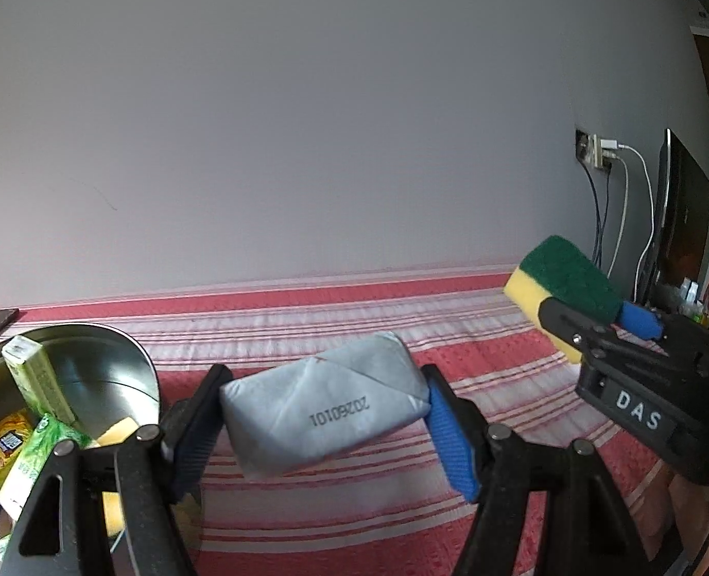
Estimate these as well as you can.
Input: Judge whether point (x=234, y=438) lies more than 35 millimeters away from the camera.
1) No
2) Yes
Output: 2
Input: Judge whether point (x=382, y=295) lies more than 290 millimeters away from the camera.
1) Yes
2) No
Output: 1
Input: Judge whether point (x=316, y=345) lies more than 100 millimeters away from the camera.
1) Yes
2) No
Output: 1
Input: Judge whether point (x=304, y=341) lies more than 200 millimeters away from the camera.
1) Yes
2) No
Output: 1
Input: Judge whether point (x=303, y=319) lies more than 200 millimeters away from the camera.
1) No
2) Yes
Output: 2
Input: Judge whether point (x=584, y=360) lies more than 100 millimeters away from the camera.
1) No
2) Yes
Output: 2
